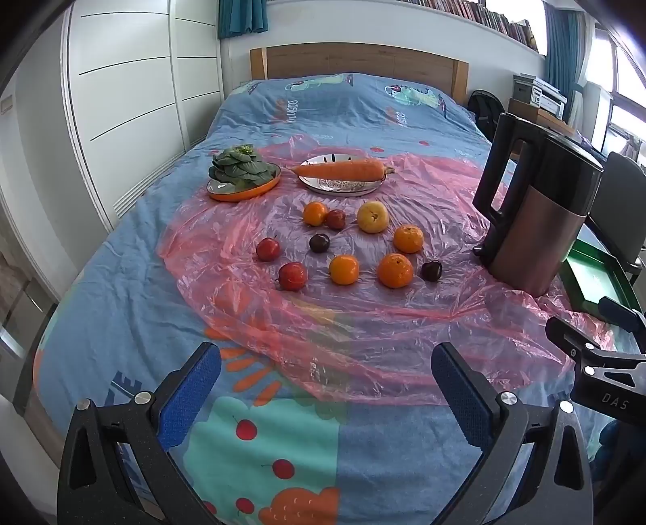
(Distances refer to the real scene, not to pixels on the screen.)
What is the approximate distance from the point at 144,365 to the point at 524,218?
526mm

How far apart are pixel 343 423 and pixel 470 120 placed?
165.7 centimetres

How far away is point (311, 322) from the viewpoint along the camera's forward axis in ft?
0.88

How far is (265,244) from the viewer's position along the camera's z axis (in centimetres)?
33.6

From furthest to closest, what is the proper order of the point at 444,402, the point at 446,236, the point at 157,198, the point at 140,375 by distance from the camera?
1. the point at 157,198
2. the point at 446,236
3. the point at 140,375
4. the point at 444,402

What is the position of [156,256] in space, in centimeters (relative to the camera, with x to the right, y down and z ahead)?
(-29.3, -2.9, 36.2)

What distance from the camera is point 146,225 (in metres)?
0.43

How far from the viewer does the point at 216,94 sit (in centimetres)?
133.0

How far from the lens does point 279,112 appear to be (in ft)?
3.28

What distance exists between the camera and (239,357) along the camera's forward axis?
9.58 inches

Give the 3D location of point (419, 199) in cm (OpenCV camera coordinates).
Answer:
(18.4, -14.0, 43.5)

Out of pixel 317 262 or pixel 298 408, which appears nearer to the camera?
pixel 298 408

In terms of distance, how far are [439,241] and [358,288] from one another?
6.55 inches

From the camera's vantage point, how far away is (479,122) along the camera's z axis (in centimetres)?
125.7

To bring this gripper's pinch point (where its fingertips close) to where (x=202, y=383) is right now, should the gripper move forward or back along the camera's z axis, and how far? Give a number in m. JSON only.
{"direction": "back", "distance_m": 0.045}

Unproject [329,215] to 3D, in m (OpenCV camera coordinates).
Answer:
(0.009, -0.093, 0.390)

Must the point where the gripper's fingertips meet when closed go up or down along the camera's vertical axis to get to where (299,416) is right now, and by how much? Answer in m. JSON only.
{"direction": "down", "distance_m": 0.097}

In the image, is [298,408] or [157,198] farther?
[157,198]

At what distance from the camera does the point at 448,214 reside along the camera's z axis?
1.310ft

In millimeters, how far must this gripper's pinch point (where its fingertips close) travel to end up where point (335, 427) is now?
121

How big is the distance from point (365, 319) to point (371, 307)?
0.02 metres

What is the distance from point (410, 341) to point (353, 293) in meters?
0.09

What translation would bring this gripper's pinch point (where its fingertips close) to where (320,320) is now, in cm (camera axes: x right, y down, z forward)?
(-0.3, 1.8, 14.0)

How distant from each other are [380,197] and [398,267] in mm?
210

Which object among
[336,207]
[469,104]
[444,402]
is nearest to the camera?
[444,402]

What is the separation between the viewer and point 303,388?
0.719ft

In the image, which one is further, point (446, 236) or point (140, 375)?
point (446, 236)
